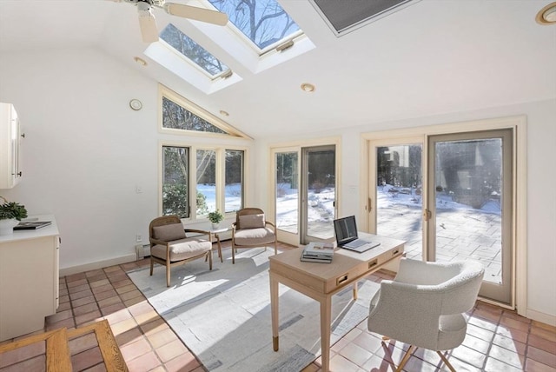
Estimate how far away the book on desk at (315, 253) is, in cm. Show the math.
Endpoints: (302, 251), (333, 253)
Physical size: about 25.8 cm
Size in the image = sqrt((333 - 302)^2 + (253 - 251)^2) = 31 px
Focal length: about 270 px
Depth = focal length * physical size / size in the image = 270 * 25.8 / 31 = 224.7 cm
